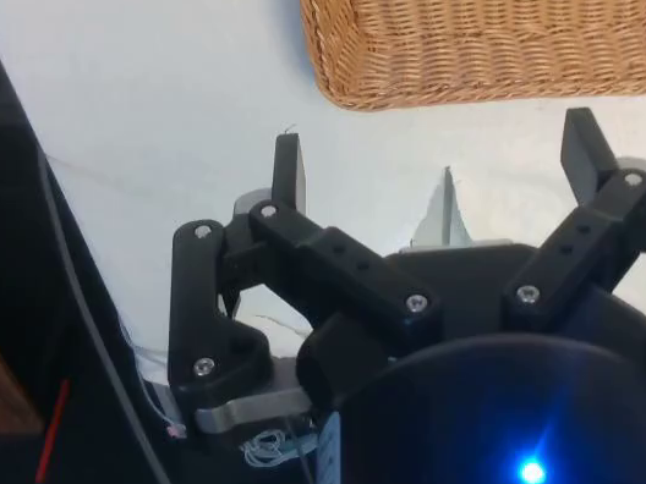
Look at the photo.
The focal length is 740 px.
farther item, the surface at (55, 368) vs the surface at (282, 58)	The surface at (55, 368)
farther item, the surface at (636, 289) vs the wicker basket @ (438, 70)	The surface at (636, 289)
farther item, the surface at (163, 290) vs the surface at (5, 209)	The surface at (5, 209)
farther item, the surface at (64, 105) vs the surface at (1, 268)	The surface at (1, 268)
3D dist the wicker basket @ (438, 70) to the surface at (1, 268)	1060 millimetres
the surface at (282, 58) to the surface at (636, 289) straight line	479 millimetres
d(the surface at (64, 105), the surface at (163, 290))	259 millimetres
